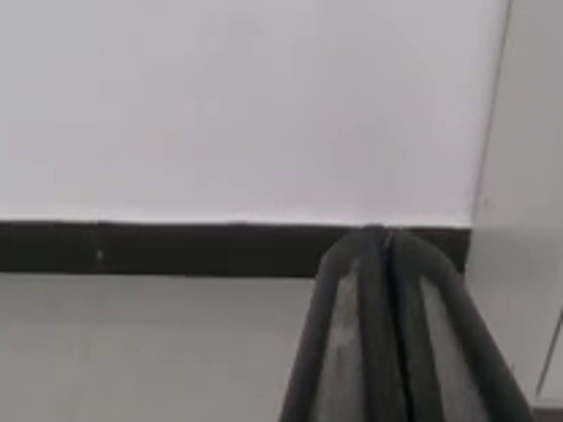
Find the distance between the surface at x=248, y=47 and the surface at x=17, y=145.
1. 19.9 centimeters 2. 35.9 centimeters
1
Is the surface at x=384, y=134 out past 100 centimeters from the camera?
1. No 2. Yes
1
Quick one: depth of the surface at x=121, y=330?
1. 158.5 centimeters 2. 33.2 centimeters 3. 15.2 centimeters 4. 72.5 centimeters
4
What is the depth value of the surface at x=25, y=281?
1. 36.7 centimeters 2. 76.4 centimeters 3. 53.0 centimeters
2
Quick one: depth of the surface at x=17, y=145?
1. 48.5 centimeters 2. 69.3 centimeters
2
Along the viewing direction, how far away is the surface at x=229, y=208?
1. 16.4 centimeters 2. 34.6 centimeters 3. 72.6 centimeters
3
Now find how far the surface at x=243, y=126 is from the surface at x=25, y=281.
1. 50.0 centimeters 2. 24.3 centimeters
2
